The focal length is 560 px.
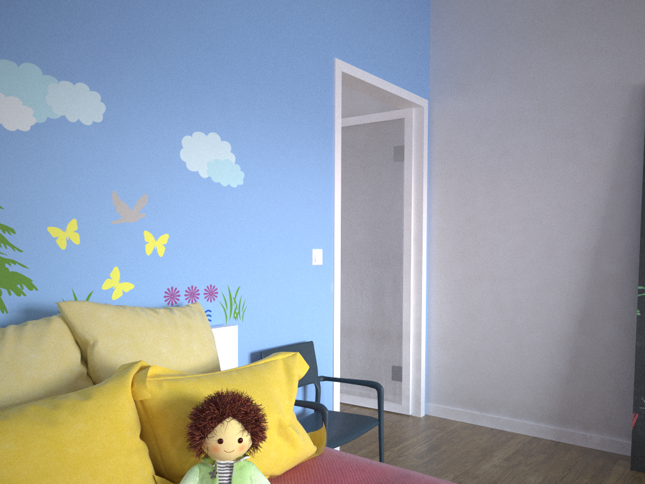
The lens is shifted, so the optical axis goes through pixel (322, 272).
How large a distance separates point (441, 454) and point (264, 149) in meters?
1.89

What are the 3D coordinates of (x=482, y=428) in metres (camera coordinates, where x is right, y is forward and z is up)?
(1.01, 3.52, -0.99)

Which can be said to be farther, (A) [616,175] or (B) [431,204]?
(B) [431,204]

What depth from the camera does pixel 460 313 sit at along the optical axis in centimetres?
366

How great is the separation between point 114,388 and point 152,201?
930 mm

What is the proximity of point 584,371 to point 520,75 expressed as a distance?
1.79 meters

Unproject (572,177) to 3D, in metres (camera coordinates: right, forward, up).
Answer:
(1.44, 3.21, 0.55)

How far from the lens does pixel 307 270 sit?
2796 millimetres

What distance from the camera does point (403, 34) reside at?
3.47 meters

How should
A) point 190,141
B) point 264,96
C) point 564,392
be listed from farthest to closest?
point 564,392, point 264,96, point 190,141

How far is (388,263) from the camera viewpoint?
3.86 meters

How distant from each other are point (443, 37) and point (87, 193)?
2732mm

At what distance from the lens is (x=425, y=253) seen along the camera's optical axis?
12.3 feet

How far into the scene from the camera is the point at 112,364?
1.59 metres

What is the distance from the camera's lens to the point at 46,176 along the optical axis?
1.77 metres

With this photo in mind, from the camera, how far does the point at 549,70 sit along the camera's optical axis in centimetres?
328

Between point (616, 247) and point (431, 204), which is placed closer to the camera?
point (616, 247)

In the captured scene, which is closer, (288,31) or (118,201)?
(118,201)

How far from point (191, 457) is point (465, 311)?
256 cm

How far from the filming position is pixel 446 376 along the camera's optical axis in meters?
3.74

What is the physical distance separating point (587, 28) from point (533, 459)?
7.91ft

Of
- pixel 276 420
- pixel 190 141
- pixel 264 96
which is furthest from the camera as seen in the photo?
pixel 264 96

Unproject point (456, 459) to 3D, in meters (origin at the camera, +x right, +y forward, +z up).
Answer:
(0.72, 3.00, -1.00)
